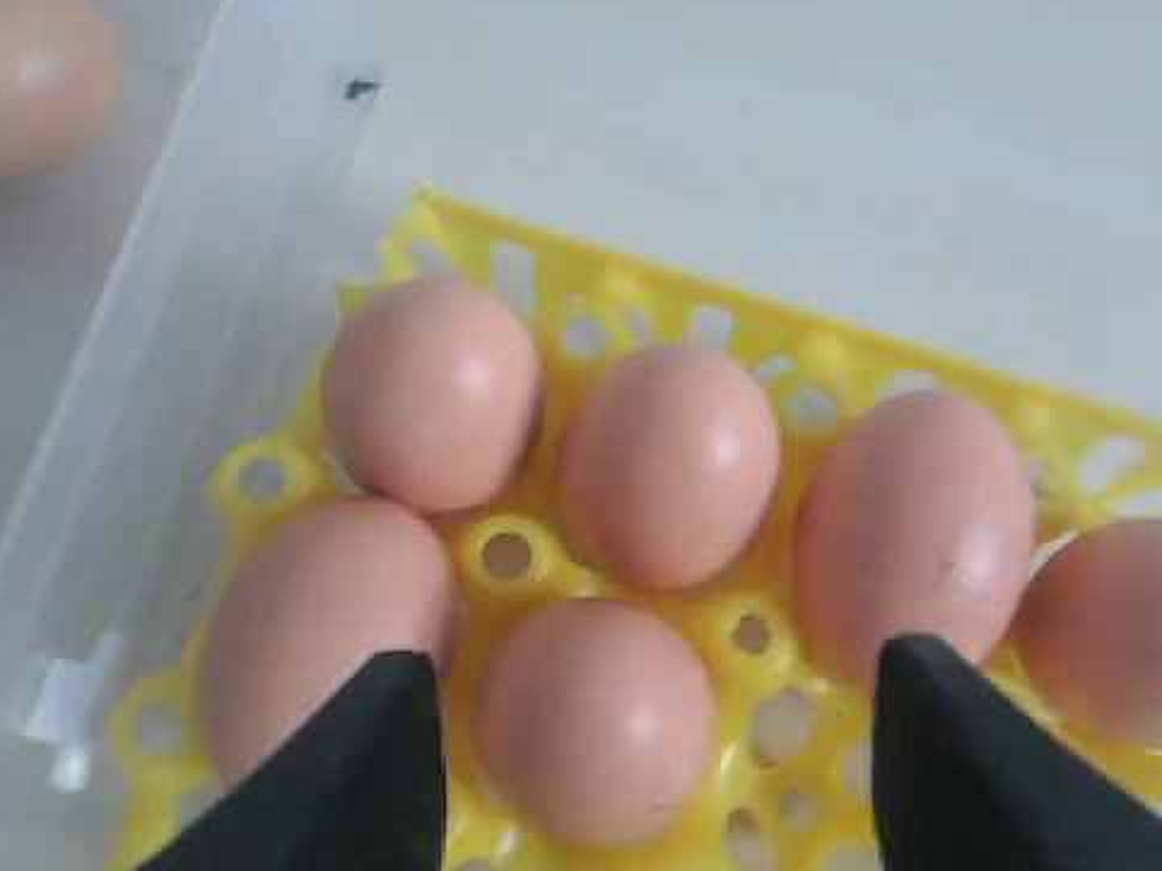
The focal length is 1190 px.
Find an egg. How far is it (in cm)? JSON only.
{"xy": [591, 717], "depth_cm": 19.0}
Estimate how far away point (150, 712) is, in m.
0.215
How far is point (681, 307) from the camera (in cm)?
26.0
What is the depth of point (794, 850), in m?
0.219
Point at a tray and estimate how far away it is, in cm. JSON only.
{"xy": [442, 235], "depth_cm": 26.4}
